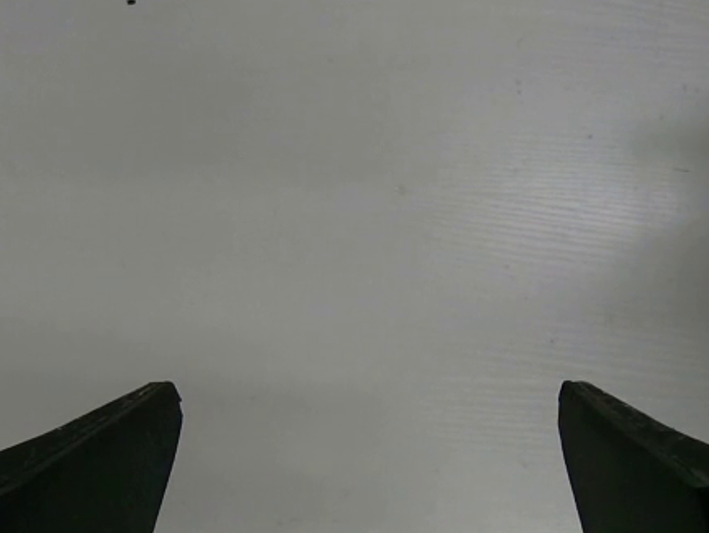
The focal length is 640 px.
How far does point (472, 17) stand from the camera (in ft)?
1.139

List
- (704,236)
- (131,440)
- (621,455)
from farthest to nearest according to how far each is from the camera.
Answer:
(704,236)
(131,440)
(621,455)

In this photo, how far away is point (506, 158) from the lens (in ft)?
1.129

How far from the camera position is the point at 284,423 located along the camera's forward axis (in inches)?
13.64

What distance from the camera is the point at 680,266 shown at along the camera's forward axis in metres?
0.337

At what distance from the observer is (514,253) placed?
1.124 ft

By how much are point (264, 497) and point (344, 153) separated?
0.630 ft

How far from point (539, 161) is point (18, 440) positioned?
1.057 ft

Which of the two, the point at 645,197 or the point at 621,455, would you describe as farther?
the point at 645,197

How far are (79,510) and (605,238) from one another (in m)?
0.302

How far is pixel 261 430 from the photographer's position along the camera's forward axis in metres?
0.347

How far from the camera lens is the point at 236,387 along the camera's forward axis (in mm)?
348

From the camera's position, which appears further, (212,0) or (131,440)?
(212,0)

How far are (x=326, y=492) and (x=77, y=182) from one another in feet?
0.704

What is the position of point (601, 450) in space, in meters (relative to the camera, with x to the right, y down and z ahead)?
(0.047, 0.035, 0.116)

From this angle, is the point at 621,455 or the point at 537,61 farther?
the point at 537,61

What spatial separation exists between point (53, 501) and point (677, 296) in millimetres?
327

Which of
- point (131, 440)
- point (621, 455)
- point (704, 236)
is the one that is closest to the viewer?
point (621, 455)

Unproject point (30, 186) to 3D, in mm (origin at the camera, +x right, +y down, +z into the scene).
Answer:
(-174, -42, 357)

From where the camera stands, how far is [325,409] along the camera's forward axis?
1.133 ft

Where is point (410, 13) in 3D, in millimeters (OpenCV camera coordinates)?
(30, -132, 349)

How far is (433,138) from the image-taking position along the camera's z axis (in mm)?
347
